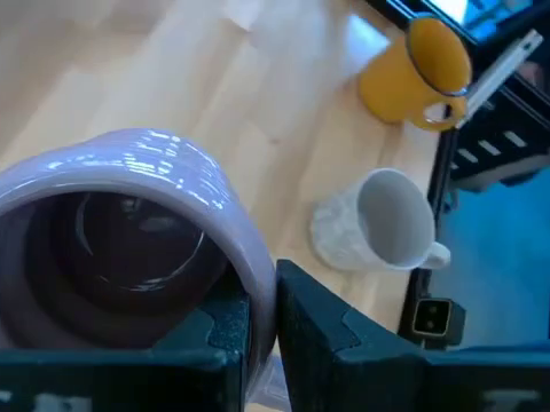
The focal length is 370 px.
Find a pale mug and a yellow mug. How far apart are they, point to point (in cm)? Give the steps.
Pale mug: at (372, 223), depth ≈ 45.0 cm
Yellow mug: at (416, 76), depth ≈ 44.5 cm
Offset across the image ≈ 18.6 cm
Depth offset = 45.0 - 44.5 = 0.5 cm
Total distance = √(offset across the image² + depth offset²) = √(18.6² + 0.5²) = 18.6 cm
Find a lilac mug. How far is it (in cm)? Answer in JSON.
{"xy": [36, 190], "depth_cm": 9.3}
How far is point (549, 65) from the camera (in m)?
1.133
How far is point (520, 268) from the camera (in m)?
1.897
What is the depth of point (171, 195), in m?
0.094
